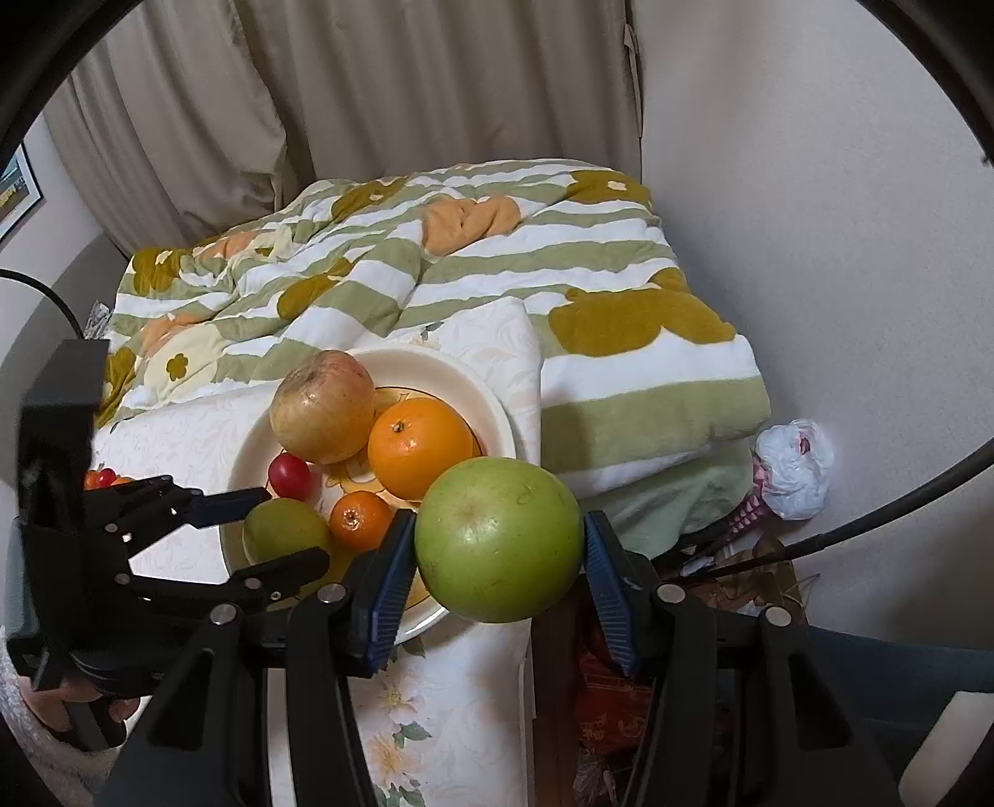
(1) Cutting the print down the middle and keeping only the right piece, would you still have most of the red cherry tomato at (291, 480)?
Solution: No
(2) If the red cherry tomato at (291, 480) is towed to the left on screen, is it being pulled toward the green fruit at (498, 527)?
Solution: No
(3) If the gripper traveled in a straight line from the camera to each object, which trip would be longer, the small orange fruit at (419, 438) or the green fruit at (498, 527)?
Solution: The small orange fruit
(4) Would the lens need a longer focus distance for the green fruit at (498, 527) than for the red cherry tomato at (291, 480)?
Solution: No
